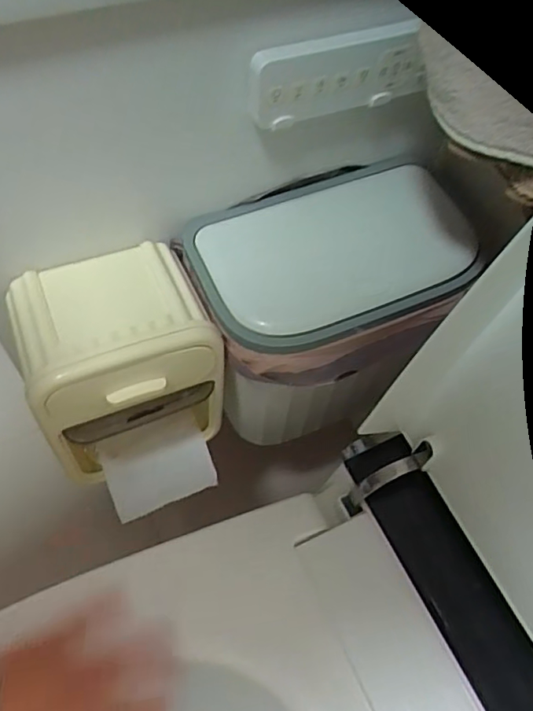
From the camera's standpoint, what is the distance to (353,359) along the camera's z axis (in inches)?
20.49

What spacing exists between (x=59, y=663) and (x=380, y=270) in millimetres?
379

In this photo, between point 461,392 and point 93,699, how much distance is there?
34.8cm

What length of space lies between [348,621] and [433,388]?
0.202 m

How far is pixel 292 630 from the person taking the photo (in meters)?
0.453

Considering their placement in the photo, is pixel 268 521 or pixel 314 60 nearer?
pixel 314 60

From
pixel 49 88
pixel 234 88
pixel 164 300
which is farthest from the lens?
pixel 164 300

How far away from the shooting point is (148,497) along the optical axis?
1.887 ft

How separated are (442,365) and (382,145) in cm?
23.7

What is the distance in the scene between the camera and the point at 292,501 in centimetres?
51.1

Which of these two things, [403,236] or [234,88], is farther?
[403,236]

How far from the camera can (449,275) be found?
1.607 ft

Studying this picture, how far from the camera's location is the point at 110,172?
44.2 centimetres

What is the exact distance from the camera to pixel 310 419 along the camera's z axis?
673mm

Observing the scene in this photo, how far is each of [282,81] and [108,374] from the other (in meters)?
0.262

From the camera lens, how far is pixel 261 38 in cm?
40.5

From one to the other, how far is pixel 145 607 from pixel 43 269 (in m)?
0.286

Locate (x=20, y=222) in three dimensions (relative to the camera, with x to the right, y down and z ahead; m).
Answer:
(-0.191, -0.102, 0.438)

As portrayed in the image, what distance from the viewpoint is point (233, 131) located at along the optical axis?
455 mm

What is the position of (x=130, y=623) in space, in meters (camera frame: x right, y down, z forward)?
(-0.097, 0.191, 0.404)

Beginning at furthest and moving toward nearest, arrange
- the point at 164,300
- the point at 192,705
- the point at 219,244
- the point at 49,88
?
the point at 192,705 → the point at 219,244 → the point at 164,300 → the point at 49,88

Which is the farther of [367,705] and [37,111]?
[367,705]

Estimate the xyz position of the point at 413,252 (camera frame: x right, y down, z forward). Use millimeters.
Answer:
(128, -91, 496)
